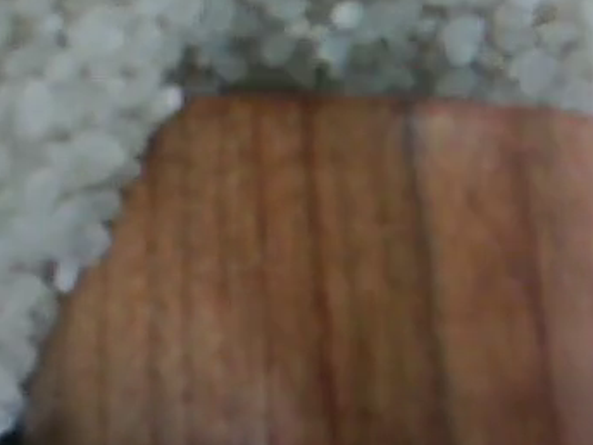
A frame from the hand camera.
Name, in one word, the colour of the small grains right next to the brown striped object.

White

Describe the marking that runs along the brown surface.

dark, roughly parallel lines

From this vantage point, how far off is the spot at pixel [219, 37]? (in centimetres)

8.9 centimetres

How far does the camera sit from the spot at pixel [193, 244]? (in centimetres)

8.0 centimetres

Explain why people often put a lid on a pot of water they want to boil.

A lid traps heat and steam, so the water boils faster.

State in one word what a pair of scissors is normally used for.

Cutting

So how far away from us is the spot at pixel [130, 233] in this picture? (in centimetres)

8.3 centimetres

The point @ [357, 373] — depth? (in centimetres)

7.5 centimetres

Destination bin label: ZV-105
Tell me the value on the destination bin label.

The destination bin label reads ZV-105.

